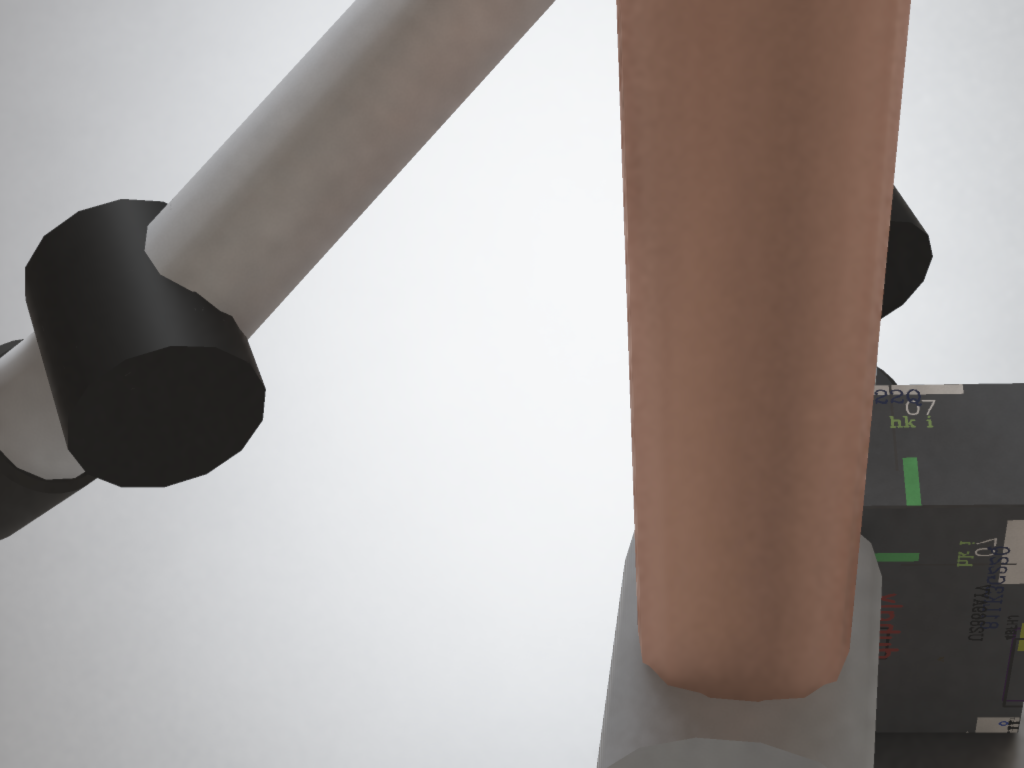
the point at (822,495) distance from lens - 70.4 centimeters
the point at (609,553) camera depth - 108.1 centimeters
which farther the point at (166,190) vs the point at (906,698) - the point at (166,190)
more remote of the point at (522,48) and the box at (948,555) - the point at (522,48)
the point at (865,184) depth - 60.8 centimeters
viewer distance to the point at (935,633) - 94.1 centimeters
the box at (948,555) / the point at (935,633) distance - 5.6 centimeters
